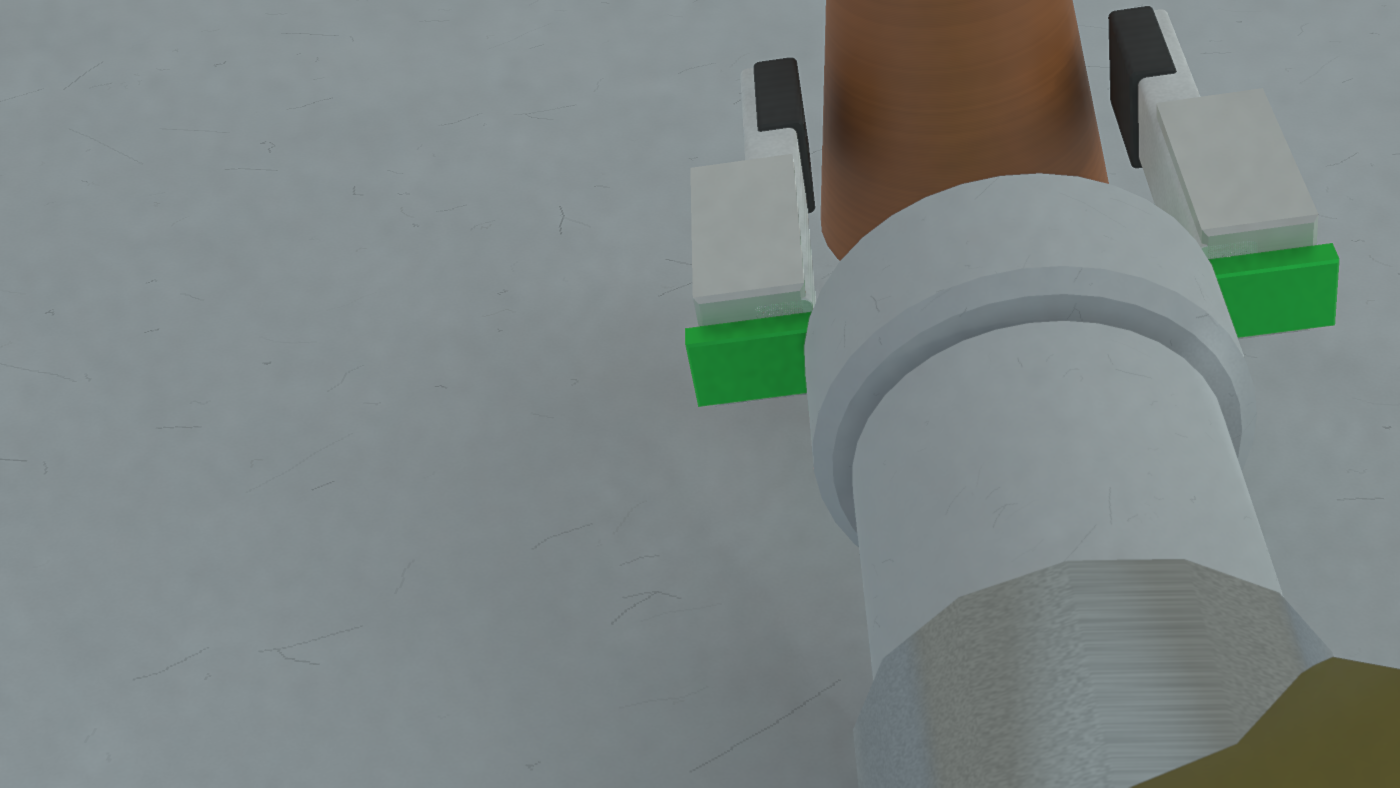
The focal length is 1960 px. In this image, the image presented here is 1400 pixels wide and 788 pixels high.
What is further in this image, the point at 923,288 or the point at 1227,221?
the point at 1227,221

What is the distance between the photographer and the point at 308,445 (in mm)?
470

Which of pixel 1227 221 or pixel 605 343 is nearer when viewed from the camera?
pixel 1227 221

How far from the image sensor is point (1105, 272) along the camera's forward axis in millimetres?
322

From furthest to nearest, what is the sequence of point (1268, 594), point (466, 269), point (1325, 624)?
point (466, 269) → point (1325, 624) → point (1268, 594)

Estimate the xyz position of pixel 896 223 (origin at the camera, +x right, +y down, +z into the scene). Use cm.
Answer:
(3.5, -3.0, 34.5)

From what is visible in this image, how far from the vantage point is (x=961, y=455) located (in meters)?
0.305

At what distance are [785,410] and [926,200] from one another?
0.480 ft

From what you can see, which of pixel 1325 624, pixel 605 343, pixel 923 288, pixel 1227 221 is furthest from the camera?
pixel 605 343

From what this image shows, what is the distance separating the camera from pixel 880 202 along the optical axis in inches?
17.22

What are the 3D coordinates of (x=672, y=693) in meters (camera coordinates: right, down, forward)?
(-0.006, 0.060, 0.392)

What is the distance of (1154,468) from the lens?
11.64 inches

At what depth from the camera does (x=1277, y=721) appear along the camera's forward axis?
25.3cm

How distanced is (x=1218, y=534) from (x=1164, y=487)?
0.010 m

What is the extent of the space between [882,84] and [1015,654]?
0.185 metres

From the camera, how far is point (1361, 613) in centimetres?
41.5

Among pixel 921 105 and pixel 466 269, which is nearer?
pixel 921 105

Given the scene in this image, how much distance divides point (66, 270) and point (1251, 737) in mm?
394

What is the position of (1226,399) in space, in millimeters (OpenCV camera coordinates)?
(91, 1, 336)

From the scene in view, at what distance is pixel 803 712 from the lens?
0.387 m

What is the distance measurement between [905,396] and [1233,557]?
6.2 centimetres

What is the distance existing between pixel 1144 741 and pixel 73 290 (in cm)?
37.4

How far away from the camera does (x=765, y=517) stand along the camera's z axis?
1.458 ft
